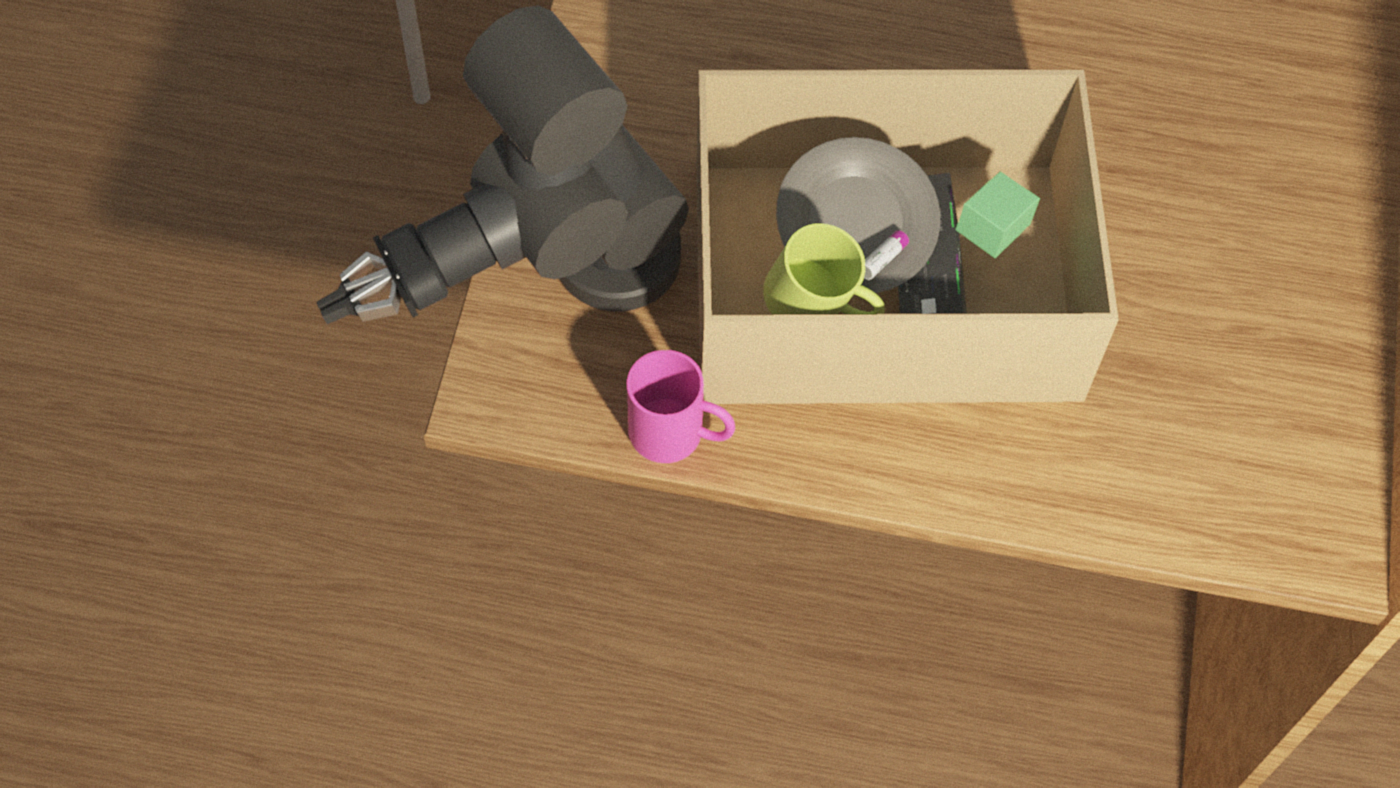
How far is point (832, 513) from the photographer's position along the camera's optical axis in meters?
1.96

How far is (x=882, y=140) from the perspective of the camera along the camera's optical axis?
2.11m

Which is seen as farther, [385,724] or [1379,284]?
[385,724]

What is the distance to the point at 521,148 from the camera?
5.680ft

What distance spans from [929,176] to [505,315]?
470 mm

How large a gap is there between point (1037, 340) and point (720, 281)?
1.185ft

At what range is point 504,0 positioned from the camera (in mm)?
3370

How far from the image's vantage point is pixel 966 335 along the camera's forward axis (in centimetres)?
189.5

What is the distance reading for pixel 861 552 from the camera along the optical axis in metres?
2.89

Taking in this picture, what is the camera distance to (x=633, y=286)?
6.680ft

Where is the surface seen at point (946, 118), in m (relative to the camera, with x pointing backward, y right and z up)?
(-2.073, 0.264, 0.295)

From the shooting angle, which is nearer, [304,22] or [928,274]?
[928,274]

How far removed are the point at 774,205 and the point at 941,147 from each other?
193 mm

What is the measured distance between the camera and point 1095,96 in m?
2.21

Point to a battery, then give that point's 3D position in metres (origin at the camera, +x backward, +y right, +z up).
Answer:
[885, 253], at (-1.957, 0.187, 0.142)

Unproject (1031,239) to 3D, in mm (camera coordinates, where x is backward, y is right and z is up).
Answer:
(-2112, 361, 168)

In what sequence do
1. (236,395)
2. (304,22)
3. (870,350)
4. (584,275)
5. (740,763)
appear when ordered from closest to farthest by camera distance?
(870,350) < (584,275) < (740,763) < (236,395) < (304,22)

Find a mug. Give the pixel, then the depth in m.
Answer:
(818, 275), 1.958 m

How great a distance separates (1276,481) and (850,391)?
0.45m
